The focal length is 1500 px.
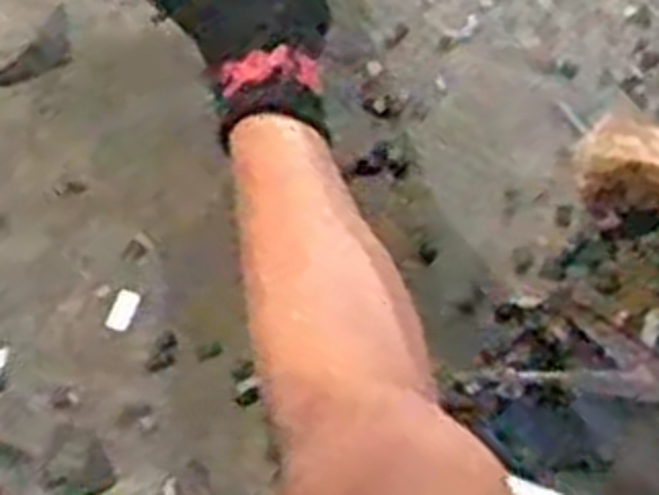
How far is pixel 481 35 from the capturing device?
3.131ft

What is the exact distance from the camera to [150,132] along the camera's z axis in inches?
37.50

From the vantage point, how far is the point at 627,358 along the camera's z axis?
0.859 metres

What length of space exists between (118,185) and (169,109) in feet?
0.191

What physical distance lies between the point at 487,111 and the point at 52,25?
28.7 centimetres

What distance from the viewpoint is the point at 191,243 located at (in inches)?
36.33

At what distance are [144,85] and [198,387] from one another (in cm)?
20.0

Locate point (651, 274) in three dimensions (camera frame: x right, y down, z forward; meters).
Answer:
(0.192, 0.016, 0.887)

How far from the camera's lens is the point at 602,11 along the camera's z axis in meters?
0.974

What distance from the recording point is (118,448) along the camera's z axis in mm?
878

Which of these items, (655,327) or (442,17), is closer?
(655,327)

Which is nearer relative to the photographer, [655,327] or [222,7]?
[655,327]

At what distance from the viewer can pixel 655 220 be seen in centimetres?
89.3

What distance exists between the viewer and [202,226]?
92.6 cm

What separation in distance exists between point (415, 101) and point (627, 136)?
138mm

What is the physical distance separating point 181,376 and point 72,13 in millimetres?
257

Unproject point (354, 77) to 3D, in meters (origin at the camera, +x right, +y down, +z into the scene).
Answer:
(0.015, -0.107, 0.943)

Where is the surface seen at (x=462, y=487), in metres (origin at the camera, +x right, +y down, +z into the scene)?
(0.060, 0.108, 0.678)

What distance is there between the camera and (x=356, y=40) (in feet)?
3.110

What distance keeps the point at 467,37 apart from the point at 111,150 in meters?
0.234
